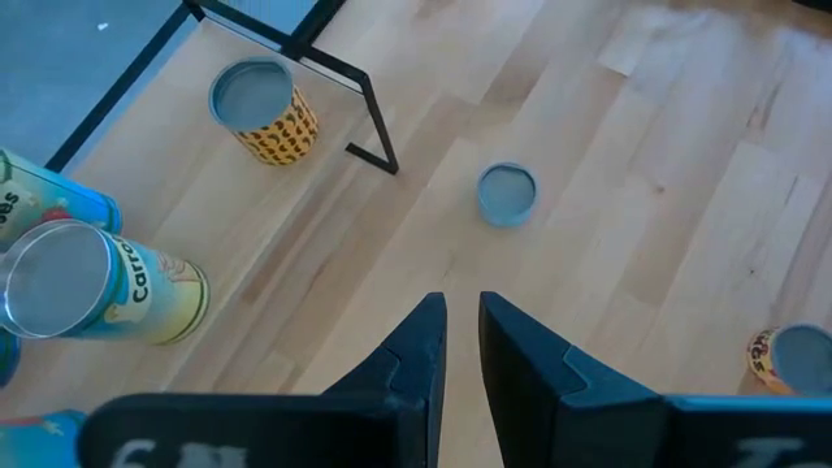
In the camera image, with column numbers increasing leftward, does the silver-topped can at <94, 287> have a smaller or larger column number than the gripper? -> larger
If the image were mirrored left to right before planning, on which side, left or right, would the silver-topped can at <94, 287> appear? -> right
